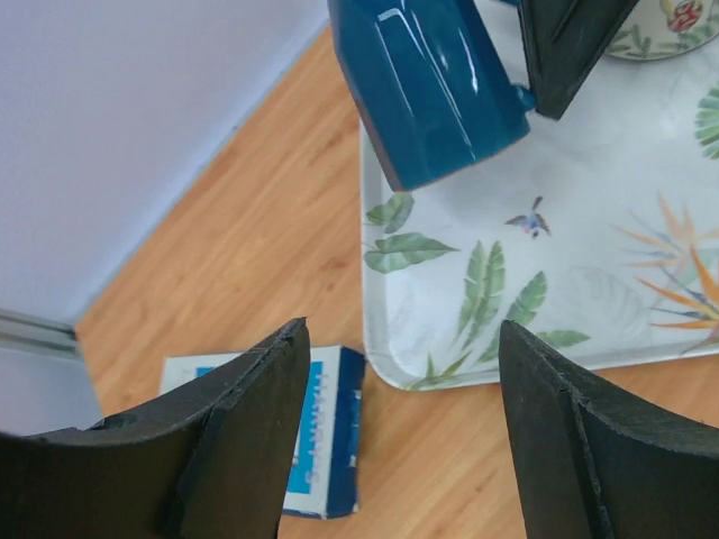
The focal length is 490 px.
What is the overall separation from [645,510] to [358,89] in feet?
0.71

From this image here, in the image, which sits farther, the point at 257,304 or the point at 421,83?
the point at 257,304

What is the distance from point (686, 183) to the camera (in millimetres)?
285

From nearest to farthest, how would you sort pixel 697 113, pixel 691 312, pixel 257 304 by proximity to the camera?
pixel 691 312 → pixel 697 113 → pixel 257 304

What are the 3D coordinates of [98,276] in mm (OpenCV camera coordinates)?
(-313, 9, 615)

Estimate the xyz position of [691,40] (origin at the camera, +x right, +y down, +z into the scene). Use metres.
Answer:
(0.218, -0.151, 0.297)

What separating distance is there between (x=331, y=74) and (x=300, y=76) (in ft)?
0.15

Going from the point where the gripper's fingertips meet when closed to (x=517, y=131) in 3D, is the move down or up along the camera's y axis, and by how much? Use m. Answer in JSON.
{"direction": "up", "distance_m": 0.083}

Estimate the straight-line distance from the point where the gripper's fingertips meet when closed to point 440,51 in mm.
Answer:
135

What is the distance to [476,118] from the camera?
0.22 m

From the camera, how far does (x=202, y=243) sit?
1.747 ft

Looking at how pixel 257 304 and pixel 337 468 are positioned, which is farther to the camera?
pixel 257 304

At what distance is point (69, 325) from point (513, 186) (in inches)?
22.02

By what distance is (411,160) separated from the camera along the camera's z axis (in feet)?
0.76

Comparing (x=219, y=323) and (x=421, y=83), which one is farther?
(x=219, y=323)

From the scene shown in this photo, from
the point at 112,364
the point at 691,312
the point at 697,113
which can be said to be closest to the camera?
the point at 691,312

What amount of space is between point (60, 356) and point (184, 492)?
644mm

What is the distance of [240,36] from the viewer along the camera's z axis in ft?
1.76

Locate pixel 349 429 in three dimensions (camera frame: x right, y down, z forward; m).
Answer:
(-0.006, 0.111, 0.337)

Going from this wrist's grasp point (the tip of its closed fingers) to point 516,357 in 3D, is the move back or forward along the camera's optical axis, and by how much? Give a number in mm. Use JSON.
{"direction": "back", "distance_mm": 26}

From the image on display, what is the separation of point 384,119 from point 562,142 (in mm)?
174

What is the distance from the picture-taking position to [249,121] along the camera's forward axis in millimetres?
562

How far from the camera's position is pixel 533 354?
0.363 feet

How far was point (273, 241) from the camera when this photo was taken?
475mm

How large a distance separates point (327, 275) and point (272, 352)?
31.1 cm

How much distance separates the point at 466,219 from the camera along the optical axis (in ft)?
1.19

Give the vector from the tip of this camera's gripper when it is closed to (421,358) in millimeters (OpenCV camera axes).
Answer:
(32, 45, 197)
